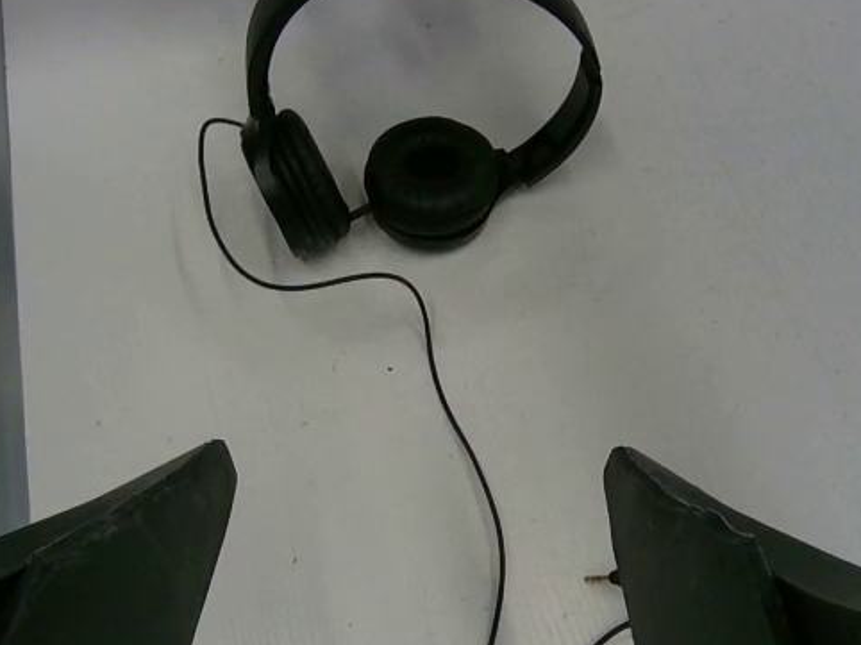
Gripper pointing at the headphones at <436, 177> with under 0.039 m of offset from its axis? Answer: no
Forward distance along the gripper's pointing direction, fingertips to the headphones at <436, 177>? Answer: 22.7 cm
